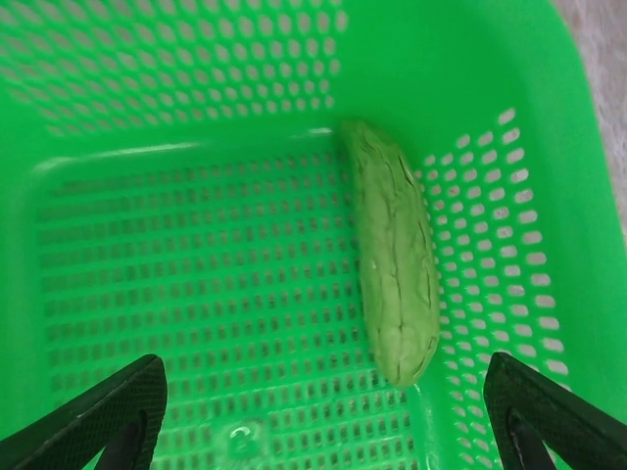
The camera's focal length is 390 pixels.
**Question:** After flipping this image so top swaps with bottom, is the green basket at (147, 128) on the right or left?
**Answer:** left

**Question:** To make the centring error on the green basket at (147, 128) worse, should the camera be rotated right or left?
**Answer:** right

